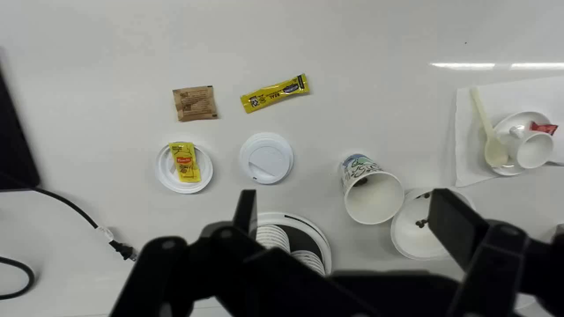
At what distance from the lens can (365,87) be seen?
0.526 m

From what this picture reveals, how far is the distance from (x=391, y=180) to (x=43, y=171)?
568 mm

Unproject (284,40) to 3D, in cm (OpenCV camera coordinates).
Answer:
(0.1, -18.2, 49.2)

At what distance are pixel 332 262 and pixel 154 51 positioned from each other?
1.636ft

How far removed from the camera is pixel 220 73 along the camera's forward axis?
1.652ft

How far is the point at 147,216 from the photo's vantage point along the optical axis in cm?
58.8

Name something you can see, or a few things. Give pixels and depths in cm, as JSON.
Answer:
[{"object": "yellow packet", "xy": [186, 163], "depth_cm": 53.8}, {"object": "yellow stick", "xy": [275, 93], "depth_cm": 51.5}, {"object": "white lid", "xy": [267, 158], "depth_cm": 53.7}]

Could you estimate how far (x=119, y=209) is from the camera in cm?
57.9

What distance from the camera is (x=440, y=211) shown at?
15.1 centimetres

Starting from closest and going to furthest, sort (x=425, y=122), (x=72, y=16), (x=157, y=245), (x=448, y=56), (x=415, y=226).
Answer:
1. (x=157, y=245)
2. (x=72, y=16)
3. (x=448, y=56)
4. (x=425, y=122)
5. (x=415, y=226)

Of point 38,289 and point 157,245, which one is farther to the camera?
point 38,289

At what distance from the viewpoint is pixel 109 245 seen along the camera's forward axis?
60.4 cm

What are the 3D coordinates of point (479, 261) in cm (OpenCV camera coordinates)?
(5.7, 3.0, 9.5)

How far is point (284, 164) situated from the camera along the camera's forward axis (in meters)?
0.545

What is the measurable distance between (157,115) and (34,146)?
0.209 metres

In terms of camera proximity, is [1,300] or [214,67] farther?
[1,300]

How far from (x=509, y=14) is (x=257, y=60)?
1.292 ft

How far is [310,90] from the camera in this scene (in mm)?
523
